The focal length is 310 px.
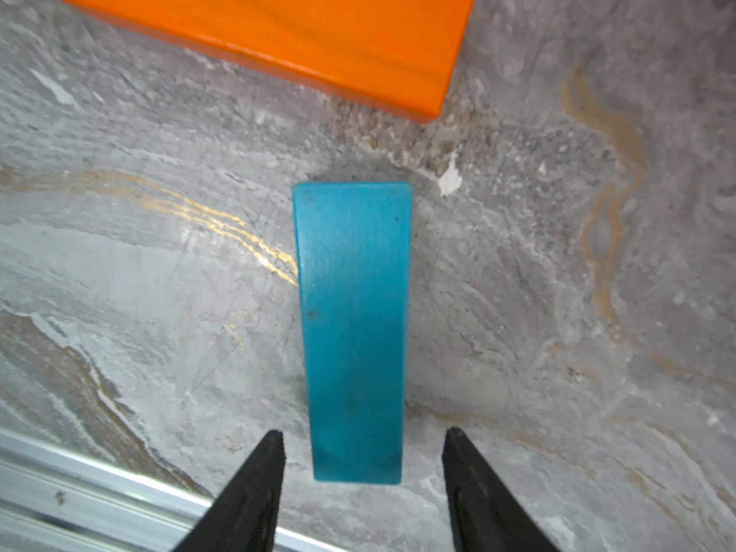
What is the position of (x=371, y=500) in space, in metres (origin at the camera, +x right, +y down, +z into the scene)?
(0.001, 0.083, 0.123)

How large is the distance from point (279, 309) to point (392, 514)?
0.092 meters

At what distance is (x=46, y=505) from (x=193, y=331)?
0.378 ft

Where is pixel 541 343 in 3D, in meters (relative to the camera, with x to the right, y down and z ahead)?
(0.056, 0.020, 0.100)

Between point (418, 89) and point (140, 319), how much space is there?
0.356 ft

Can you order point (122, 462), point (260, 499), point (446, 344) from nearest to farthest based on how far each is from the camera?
point (260, 499)
point (446, 344)
point (122, 462)

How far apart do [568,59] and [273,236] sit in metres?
0.090

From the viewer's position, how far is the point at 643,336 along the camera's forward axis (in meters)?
0.097

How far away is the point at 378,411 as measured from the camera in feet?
0.303

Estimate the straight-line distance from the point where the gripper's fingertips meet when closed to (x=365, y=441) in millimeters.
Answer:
2

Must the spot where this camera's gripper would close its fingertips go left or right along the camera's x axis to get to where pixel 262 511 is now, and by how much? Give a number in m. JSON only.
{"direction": "left", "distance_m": 0.026}

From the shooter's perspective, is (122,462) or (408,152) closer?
(408,152)

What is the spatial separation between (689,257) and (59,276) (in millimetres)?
195

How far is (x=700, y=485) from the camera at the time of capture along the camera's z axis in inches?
4.47

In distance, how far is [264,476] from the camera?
7.7 cm

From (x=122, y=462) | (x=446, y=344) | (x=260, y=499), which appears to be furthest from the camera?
(x=122, y=462)

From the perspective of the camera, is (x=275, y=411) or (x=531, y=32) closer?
(x=531, y=32)

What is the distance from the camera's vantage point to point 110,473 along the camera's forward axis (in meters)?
0.126

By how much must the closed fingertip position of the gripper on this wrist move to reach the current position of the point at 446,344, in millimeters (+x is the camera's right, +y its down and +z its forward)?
(25, -29, 6)

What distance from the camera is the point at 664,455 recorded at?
0.362 feet

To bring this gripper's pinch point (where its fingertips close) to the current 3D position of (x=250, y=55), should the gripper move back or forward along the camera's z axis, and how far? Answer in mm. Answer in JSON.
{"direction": "back", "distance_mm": 28}

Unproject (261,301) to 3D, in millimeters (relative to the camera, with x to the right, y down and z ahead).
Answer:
(-34, 8, 100)

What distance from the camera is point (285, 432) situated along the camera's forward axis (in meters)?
0.115

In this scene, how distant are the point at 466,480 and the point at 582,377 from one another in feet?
0.180

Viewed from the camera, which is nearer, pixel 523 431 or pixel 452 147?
pixel 452 147

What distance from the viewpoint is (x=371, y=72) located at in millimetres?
67

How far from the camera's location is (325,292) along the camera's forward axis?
82mm
